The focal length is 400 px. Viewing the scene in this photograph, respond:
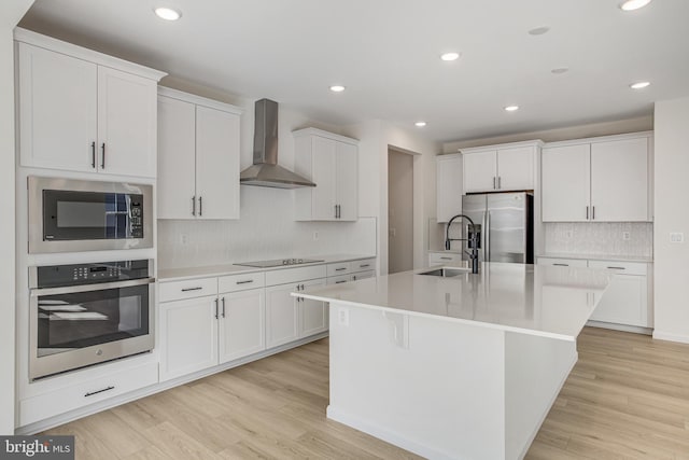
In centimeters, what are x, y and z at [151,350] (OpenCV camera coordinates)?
(-139, 87, 289)

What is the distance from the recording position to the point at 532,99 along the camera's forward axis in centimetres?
414

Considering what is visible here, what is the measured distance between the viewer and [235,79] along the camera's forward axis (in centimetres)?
356

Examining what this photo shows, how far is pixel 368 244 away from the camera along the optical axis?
5.04 meters

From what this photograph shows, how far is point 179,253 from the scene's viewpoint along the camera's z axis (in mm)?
3629

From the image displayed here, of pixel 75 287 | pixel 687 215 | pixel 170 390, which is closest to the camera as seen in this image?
pixel 75 287

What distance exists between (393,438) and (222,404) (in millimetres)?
1242

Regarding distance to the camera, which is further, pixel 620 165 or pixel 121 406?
pixel 620 165

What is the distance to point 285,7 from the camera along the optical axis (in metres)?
2.38

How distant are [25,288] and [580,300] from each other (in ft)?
9.97

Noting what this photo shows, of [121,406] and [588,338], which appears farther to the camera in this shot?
[588,338]

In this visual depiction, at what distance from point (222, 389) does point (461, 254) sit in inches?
145

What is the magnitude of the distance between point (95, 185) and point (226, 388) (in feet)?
5.66

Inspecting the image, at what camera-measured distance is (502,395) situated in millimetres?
1917

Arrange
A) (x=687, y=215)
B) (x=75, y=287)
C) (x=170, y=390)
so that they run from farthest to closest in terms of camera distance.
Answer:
(x=687, y=215), (x=170, y=390), (x=75, y=287)

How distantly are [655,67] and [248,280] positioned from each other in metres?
3.83

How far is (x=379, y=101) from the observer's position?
13.9ft

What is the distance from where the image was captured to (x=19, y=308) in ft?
7.52

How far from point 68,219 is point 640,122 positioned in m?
5.96

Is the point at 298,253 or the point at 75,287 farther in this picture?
the point at 298,253

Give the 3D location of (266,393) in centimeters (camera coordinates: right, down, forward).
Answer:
(-58, 122, 299)

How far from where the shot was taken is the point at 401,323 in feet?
7.38

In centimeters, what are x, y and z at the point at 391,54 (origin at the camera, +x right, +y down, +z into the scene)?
(35, -133, 304)
